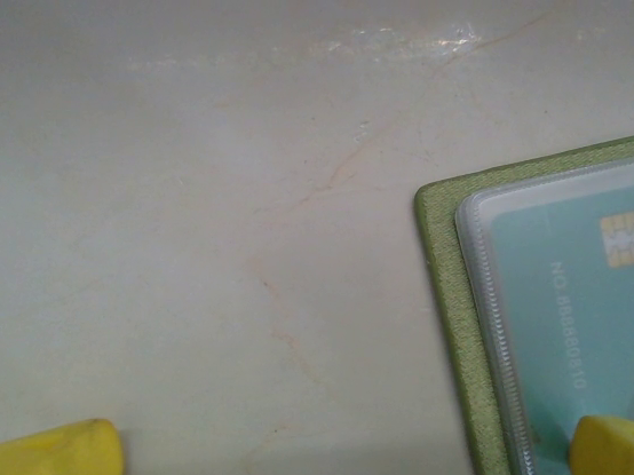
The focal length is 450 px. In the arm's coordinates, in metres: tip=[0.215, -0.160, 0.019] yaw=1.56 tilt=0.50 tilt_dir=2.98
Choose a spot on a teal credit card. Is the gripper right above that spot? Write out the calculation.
Teal credit card: at (584, 260)
Spot straight below the gripper: (342, 432)
Error right in the picture ≈ 0.051 m
Error up in the picture ≈ 0.037 m
Picture right, in the arm's axes = (cos(yaw), sin(yaw)) = (cos(1.56), sin(1.56)) = (0.011, 1.000)
Picture up, in the arm's axes = (-sin(yaw), cos(yaw)) = (-1.000, 0.011)
Move = error right × picture right + error up × picture up = 0.051 × (0.011, 1.000) + 0.037 × (-1.000, 0.011) = (-0.036, 0.051) m
Goal = tip + move = (0.215, -0.160) + (-0.036, 0.051) = (0.179, -0.109) m
Distance to move = √((-0.036)² + 0.051²) = 0.062 m
Lined up (within 0.02 m)? 0.062 ≥ 0.02, so no
